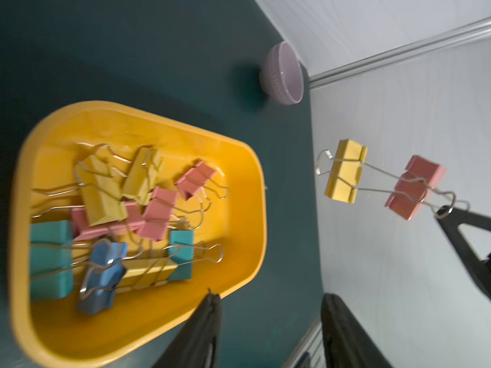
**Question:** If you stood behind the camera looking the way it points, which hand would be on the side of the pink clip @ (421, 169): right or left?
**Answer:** Right

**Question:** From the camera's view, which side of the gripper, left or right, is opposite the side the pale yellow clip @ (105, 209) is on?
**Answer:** Right

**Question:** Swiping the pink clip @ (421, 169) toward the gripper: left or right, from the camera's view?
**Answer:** Left

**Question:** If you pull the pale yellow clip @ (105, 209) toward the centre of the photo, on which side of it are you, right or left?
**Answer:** Right

